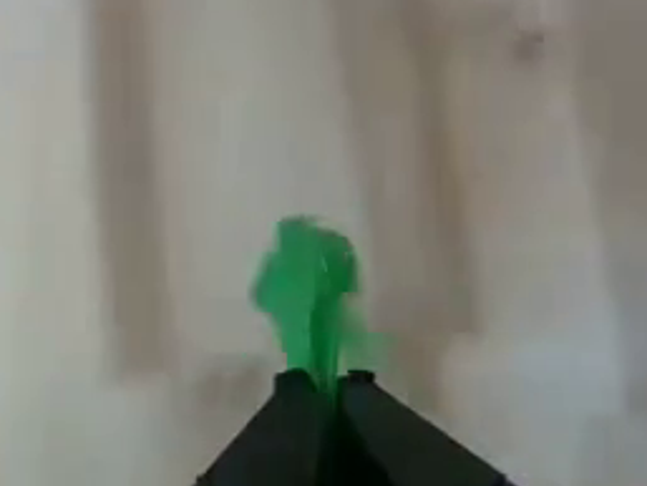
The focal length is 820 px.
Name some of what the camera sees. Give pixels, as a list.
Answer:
- green rubber band (305, 293)

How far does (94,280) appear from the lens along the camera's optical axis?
0.714 ft

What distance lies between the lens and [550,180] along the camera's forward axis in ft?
0.67

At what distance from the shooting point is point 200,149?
0.22m

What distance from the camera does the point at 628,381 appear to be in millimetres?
193

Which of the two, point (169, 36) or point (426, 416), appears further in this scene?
point (169, 36)

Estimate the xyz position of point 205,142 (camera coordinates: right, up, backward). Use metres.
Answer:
(-0.032, 0.027, -0.220)

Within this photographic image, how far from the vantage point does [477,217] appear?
0.673ft

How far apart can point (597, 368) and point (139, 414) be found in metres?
0.11

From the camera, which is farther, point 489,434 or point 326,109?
point 326,109

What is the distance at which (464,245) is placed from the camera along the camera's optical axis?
20.4 cm

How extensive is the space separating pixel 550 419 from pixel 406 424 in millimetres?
114

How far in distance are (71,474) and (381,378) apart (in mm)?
85

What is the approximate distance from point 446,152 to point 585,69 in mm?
39

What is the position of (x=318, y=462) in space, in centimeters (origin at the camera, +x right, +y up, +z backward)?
(-0.1, -2.2, -8.1)

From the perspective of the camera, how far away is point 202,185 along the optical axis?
0.22 meters

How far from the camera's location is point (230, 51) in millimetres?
224
